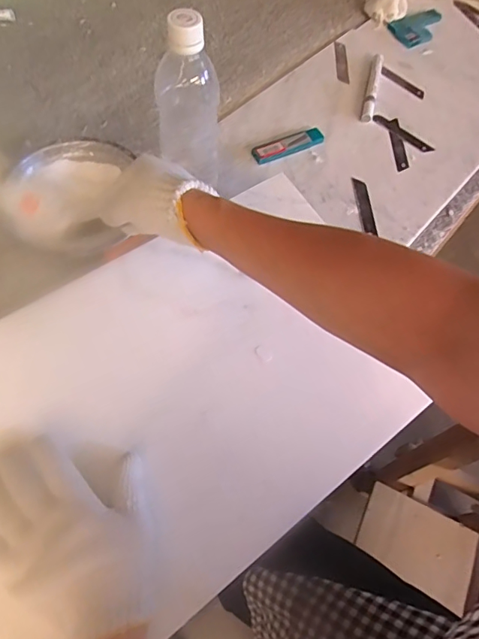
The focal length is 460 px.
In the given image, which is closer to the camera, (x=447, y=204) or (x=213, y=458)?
(x=213, y=458)

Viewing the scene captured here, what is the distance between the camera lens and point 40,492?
1.174 ft

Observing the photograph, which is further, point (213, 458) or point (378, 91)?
point (378, 91)

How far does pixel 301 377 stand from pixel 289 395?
21mm

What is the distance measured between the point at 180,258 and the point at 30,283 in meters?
0.167

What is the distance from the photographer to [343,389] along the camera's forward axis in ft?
1.453

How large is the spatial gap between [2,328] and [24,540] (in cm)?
18.6

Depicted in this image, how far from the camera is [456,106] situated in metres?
0.684

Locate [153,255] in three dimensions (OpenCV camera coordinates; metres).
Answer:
(-0.087, -0.064, 0.469)

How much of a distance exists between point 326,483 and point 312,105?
51.3 cm

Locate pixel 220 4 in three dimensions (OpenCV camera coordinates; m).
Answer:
(-0.032, -0.520, 0.767)

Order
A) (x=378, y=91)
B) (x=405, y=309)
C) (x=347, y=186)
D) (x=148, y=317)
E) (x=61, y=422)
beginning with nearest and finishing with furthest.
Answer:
(x=405, y=309) < (x=61, y=422) < (x=148, y=317) < (x=347, y=186) < (x=378, y=91)

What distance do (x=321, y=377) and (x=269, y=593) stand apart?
0.753ft

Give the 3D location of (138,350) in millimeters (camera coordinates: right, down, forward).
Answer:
(-96, 30, 443)

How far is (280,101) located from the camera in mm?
663

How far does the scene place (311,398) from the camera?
0.450 meters

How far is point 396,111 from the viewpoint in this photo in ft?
2.186

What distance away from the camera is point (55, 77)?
2.189 ft

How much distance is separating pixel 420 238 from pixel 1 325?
47.4cm

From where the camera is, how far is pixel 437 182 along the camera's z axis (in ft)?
1.961

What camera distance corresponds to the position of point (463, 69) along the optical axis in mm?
729

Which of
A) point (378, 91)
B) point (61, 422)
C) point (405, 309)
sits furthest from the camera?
point (378, 91)

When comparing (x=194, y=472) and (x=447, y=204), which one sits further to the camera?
(x=447, y=204)
